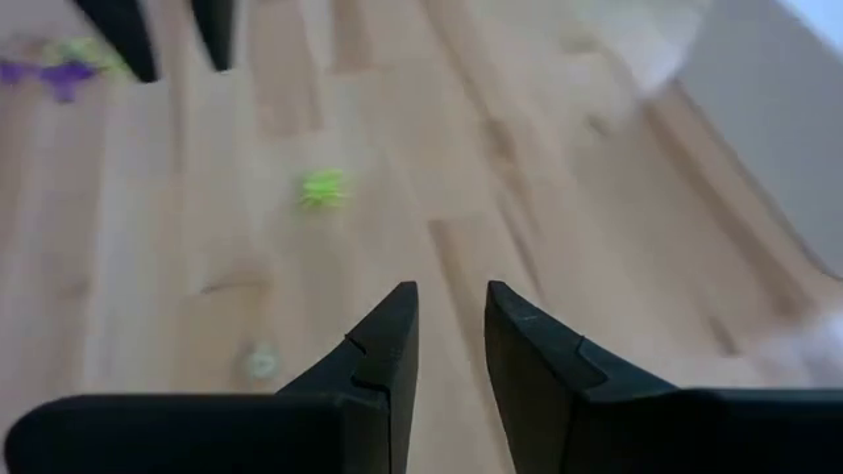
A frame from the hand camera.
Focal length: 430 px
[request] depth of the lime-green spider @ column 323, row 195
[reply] About 245 millimeters
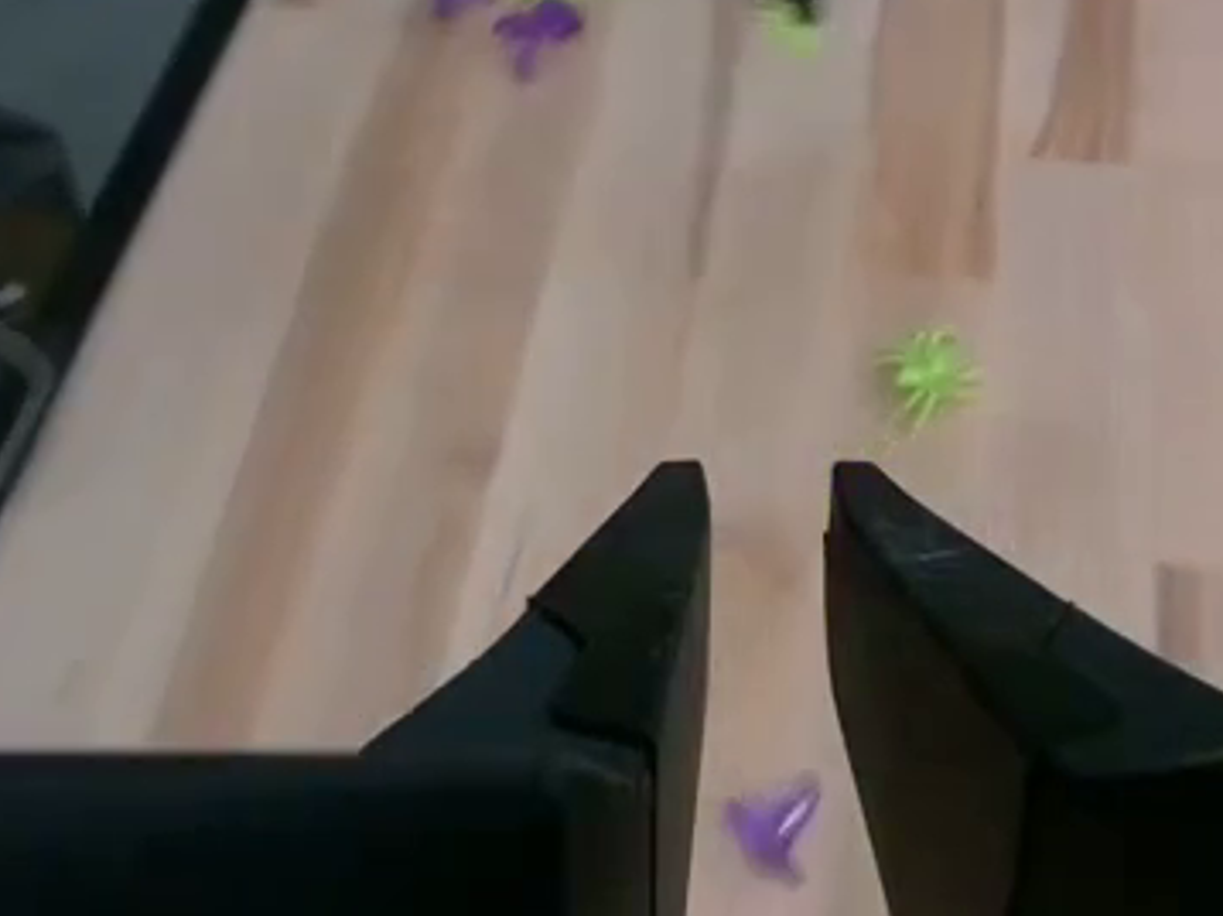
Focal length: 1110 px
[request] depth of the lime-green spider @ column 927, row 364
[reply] About 316 millimeters
